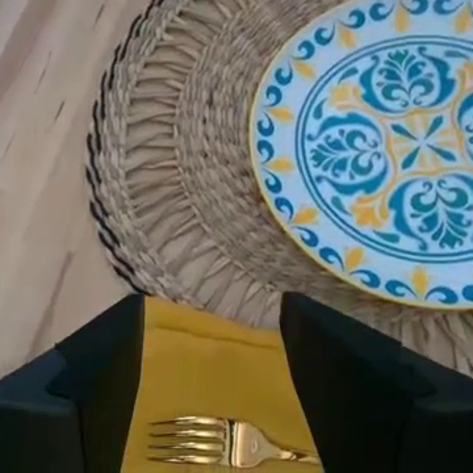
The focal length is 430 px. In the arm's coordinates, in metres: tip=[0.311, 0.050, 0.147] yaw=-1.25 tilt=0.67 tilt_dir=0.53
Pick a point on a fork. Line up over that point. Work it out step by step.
Fork: at (234, 442)
Going straight down, the gripper lands at: (238, 347)
Gap right in the picture ≈ -0.004 m
Gap up in the picture ≈ -0.050 m
Picture right, in the arm's axes = (cos(yaw), sin(yaw)) = (cos(-1.25), sin(-1.25)) = (0.315, -0.949)
Picture up, in the arm's axes = (-sin(yaw), cos(yaw)) = (0.949, 0.315)
Move = gap right × picture right + gap up × picture up = -0.004 × (0.315, -0.949) + (-0.050) × (0.949, 0.315) = (-0.049, -0.012) m
Goal = tip + move = (0.311, 0.050) + (-0.049, -0.012) = (0.262, 0.038) m
Length of the move = √((-0.049)² + (-0.012)²) = 0.050 m
Lined up already (within 0.02 m)? 0.050 ≥ 0.02, so no
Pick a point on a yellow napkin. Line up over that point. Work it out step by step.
Yellow napkin: at (206, 365)
Going straight down, the gripper lands at: (238, 347)
Gap right in the picture ≈ -0.018 m
Gap up in the picture ≈ -0.010 m
Picture right, in the arm's axes = (cos(yaw), sin(yaw)) = (cos(-1.25), sin(-1.25)) = (0.315, -0.949)
Picture up, in the arm's axes = (-sin(yaw), cos(yaw)) = (0.949, 0.315)
Move = gap right × picture right + gap up × picture up = -0.018 × (0.315, -0.949) + (-0.010) × (0.949, 0.315) = (-0.015, 0.014) m
Goal = tip + move = (0.311, 0.050) + (-0.015, 0.014) = (0.296, 0.064) m
Length of the move = √((-0.015)² + 0.014²) = 0.021 m
Lined up already (within 0.02 m)? 0.021 ≥ 0.02, so no
